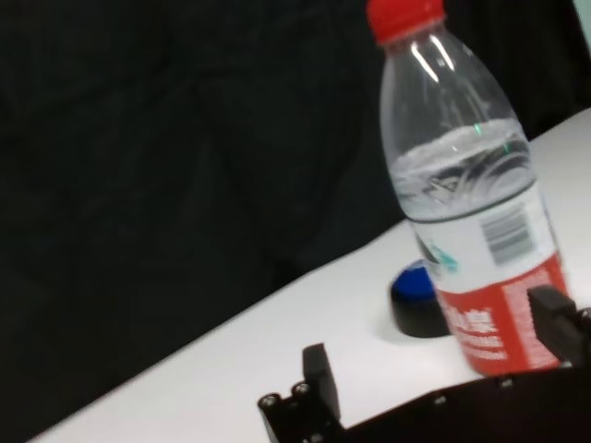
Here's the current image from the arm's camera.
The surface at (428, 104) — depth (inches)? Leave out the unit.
9.7
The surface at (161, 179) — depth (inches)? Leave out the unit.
21.9
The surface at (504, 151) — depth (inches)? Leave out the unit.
9.6
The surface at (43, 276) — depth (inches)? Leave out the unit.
20.1
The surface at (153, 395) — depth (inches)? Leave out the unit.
20.5
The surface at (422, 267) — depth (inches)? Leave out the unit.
17.1
